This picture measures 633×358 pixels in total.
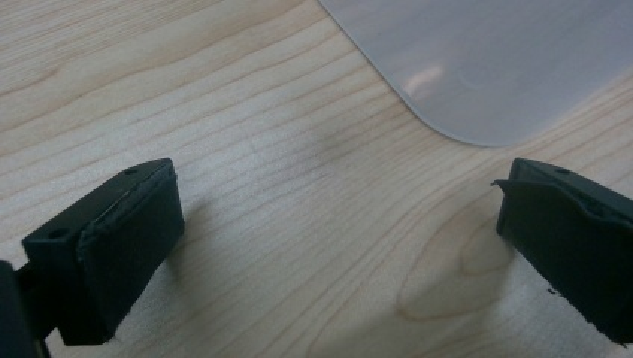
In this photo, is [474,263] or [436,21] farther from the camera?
[436,21]

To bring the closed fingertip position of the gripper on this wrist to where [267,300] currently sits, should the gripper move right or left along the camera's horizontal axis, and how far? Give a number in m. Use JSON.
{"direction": "left", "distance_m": 0.023}

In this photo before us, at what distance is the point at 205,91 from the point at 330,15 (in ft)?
0.189

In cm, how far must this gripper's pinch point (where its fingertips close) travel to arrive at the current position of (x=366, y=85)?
3.6

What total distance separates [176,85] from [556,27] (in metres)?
0.145

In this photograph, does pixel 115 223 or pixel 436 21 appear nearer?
pixel 115 223

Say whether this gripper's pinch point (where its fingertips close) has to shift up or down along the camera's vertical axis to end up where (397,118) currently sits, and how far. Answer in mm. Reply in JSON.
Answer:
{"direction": "up", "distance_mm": 23}

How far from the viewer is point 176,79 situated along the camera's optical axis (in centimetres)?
11.6

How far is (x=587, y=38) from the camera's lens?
4.84 inches

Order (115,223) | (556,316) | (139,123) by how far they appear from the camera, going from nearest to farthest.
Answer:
(115,223), (556,316), (139,123)

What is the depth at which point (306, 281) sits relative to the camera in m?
0.091

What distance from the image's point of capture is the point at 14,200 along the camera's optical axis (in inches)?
3.89

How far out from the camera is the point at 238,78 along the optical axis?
116 millimetres

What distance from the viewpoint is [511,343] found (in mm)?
85

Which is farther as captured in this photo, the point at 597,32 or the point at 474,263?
the point at 597,32

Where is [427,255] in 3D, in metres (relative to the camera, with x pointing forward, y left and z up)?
(0.093, -0.032, -0.022)

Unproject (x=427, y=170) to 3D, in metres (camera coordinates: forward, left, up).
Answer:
(0.103, -0.035, 0.003)

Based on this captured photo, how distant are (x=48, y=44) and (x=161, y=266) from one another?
9.9 centimetres

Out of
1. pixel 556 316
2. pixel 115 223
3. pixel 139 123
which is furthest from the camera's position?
pixel 139 123

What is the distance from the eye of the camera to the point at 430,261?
93 mm

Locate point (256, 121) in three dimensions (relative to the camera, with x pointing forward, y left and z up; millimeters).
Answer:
(109, 20, 19)

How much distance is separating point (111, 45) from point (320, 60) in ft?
0.260

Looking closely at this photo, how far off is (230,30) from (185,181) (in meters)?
0.063

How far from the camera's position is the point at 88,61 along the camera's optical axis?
118mm

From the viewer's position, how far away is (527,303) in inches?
3.49

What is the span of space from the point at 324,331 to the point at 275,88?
0.261ft

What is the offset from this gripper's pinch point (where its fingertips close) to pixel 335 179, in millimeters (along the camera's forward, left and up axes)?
(-10, 4, 2)
